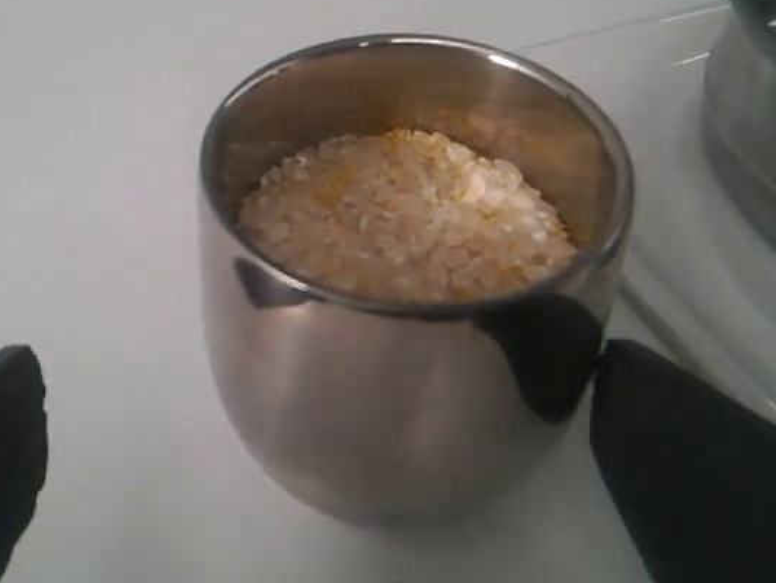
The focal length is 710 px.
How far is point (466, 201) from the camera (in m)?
0.14
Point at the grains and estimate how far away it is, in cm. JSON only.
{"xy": [405, 213], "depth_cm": 13.3}
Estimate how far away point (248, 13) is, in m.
0.30
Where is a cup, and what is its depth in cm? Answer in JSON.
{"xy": [325, 368], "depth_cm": 10.5}
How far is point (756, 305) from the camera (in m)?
0.18
